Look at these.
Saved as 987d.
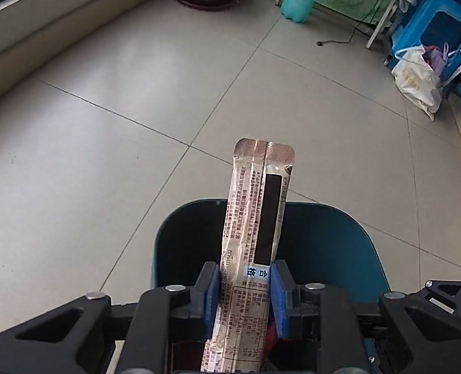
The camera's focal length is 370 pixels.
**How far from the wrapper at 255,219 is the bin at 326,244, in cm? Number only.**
25

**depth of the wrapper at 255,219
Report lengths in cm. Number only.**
15

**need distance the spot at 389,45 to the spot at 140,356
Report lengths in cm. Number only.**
163

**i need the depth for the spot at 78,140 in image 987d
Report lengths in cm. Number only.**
65

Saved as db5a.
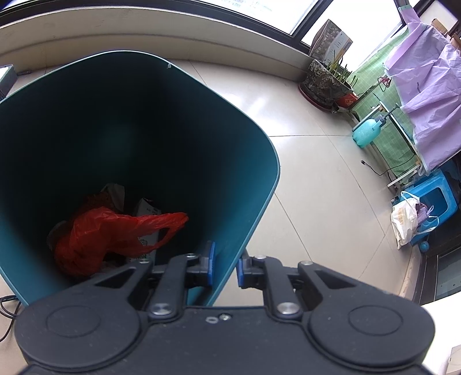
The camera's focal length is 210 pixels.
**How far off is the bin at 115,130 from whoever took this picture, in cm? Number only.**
21

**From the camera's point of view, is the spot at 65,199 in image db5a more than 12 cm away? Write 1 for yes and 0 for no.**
1

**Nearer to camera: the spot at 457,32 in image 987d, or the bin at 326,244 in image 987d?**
bin at 326,244 in image 987d

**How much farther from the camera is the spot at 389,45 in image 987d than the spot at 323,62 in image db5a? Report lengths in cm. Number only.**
31

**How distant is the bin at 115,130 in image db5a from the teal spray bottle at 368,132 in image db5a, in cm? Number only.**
129

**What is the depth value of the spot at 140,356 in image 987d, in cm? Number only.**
7

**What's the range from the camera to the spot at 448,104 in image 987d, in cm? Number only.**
131

